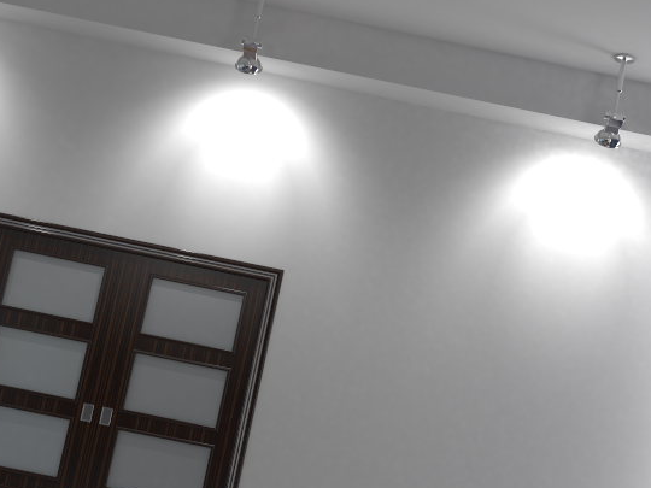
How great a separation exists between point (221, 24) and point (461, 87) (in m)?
1.41

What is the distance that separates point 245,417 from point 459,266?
153cm

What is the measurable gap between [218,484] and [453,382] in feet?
4.83

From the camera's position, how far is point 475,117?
6.41 m

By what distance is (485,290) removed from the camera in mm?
6244

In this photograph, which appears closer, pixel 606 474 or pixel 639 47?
pixel 639 47

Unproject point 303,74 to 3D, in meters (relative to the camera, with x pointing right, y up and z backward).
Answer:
(-0.13, 0.99, -6.31)

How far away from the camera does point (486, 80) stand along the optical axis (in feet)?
20.1

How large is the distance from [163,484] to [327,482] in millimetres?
937

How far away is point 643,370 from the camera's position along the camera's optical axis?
20.3ft

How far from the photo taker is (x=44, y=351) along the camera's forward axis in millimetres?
6190

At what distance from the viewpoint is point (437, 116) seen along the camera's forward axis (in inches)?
252

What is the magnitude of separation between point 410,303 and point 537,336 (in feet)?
2.51

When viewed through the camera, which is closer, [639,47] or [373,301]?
[639,47]

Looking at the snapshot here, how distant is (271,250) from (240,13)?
1.36 meters

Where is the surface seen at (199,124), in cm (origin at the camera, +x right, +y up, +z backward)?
(-74, 70, -638)

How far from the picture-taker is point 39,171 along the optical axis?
6.32 m

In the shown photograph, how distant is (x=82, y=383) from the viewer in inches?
242

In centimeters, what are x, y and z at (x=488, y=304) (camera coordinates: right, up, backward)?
(96, -35, -623)

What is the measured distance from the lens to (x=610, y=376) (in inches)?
243
